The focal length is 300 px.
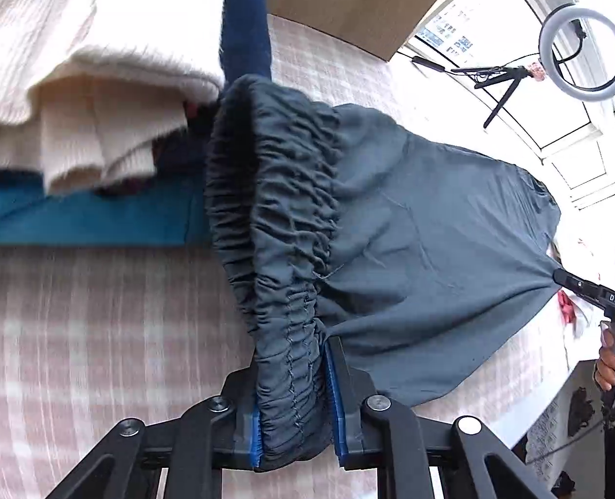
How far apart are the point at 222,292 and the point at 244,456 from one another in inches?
4.58

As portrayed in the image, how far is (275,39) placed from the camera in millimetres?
278

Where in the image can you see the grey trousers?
(401,240)

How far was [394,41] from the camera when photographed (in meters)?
0.37

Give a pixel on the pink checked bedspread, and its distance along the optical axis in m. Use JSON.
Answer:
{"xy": [61, 327], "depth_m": 0.114}

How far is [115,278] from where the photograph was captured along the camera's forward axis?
13.8 cm

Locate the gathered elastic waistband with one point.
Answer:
(275,230)

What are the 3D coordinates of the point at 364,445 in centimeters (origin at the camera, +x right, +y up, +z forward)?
(1.4, -4.7, 6.0)

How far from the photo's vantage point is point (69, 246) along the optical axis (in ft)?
0.42

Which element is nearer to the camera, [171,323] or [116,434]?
[116,434]

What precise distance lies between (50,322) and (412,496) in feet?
0.57

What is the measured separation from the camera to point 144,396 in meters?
0.13

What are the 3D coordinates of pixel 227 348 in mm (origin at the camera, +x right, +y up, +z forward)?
(-45, -55, 157)

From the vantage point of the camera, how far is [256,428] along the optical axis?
0.07m

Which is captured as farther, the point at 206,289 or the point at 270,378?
the point at 206,289

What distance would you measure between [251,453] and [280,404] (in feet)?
0.08

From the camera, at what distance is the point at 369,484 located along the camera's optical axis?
17.8 cm

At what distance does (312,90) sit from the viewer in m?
0.27

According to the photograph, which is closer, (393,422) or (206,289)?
(393,422)

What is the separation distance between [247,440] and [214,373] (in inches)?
3.81
